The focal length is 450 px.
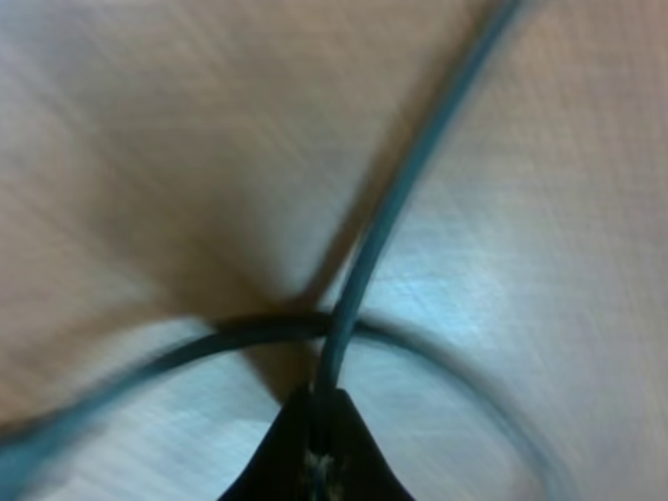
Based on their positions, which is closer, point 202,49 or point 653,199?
point 202,49

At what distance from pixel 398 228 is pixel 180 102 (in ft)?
0.14

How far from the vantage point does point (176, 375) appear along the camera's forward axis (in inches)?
3.37

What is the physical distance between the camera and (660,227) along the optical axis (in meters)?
0.10

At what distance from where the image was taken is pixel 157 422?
9.1 centimetres

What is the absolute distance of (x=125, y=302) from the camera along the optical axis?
0.08 meters

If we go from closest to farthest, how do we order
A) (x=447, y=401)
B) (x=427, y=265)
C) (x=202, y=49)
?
(x=202, y=49), (x=427, y=265), (x=447, y=401)

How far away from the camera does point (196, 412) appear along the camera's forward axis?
92mm

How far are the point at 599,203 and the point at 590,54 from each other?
0.03 m

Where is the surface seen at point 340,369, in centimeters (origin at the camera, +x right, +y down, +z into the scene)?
(0.1, 2.5, 9.5)

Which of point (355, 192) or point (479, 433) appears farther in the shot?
point (479, 433)

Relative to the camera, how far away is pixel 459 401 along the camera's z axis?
0.365 feet

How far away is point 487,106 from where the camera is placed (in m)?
0.07

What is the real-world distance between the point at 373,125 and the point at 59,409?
7.7cm

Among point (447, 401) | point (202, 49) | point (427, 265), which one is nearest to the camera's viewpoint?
point (202, 49)

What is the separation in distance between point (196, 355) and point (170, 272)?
1.9cm

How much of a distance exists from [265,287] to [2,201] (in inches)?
1.65

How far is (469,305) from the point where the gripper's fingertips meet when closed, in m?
0.04

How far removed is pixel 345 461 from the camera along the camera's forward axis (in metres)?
0.06

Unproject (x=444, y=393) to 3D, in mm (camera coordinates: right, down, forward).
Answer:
(26, 34, 108)

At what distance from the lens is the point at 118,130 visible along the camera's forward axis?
0.06 m

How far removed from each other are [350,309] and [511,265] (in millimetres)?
35

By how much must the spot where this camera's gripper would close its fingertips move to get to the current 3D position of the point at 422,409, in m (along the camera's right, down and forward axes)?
(0.024, 0.004, 0.014)

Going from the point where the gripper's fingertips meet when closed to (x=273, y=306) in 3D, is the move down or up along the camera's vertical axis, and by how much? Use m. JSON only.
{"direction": "up", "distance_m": 0.024}

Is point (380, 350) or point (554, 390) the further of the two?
point (554, 390)

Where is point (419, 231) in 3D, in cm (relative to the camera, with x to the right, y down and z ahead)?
(1.6, -0.3, 8.4)

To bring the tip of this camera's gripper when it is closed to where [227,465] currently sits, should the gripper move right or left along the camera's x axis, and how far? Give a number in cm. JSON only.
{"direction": "left", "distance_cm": 2.1}
